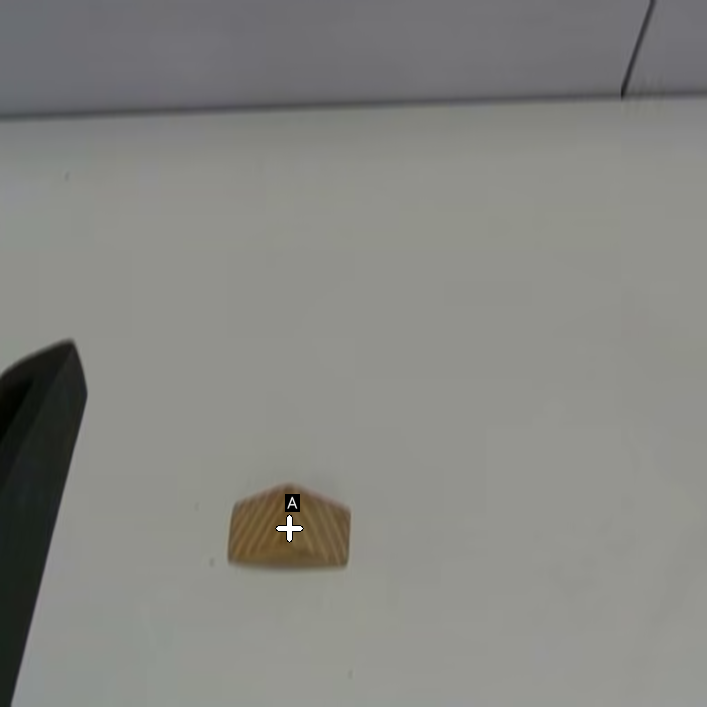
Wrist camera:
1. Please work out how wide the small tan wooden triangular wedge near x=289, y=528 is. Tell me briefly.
I'd put it at 33 millimeters.
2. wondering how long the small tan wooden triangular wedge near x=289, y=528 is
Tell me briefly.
I'd put the small tan wooden triangular wedge near x=289, y=528 at 49 millimeters.
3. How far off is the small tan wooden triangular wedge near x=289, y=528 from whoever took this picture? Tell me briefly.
It's 340 millimeters away.
